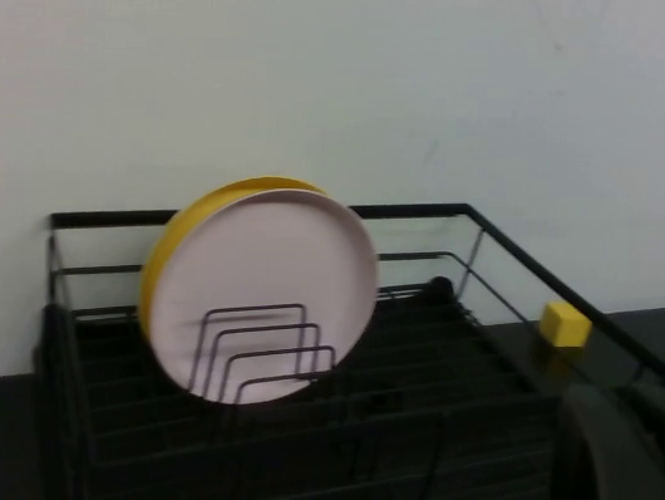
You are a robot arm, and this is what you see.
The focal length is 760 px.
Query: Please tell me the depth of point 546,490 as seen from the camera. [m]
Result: 0.625 metres.
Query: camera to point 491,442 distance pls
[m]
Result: 0.669 metres.
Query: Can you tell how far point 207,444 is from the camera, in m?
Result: 0.609 metres.
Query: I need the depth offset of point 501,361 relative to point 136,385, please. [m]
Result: 0.144 metres.
